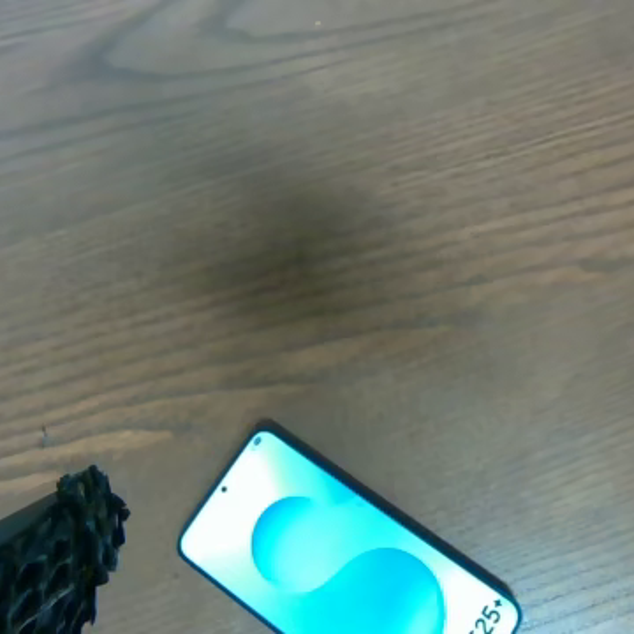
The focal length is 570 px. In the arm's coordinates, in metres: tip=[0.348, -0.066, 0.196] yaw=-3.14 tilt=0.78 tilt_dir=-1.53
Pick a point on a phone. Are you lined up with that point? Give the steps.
Phone: pixel (323, 560)
Where the gripper would land if lowered vertically: (393, 513)
Error right in the image ≈ -0.033 m
Error up in the image ≈ -0.022 m
Image right, in the arm's axes = (cos(yaw), sin(yaw)) = (cos(-3.14), sin(-3.14)) = (-1.000, -0.002)
Image up, in the arm's axes = (-sin(yaw), cos(yaw)) = (0.002, -1.000)
Move = error right × image right + error up × image up = -0.033 × (-1.000, -0.002) + (-0.022) × (0.002, -1.000) = (0.033, 0.022) m
Target = tip + move = (0.348, -0.066) + (0.033, 0.022) = (0.381, -0.044) m
Distance to move = √(0.033² + 0.022²) = 0.040 m
Lined up (within 0.02 m)? 0.040 ≥ 0.02, so no
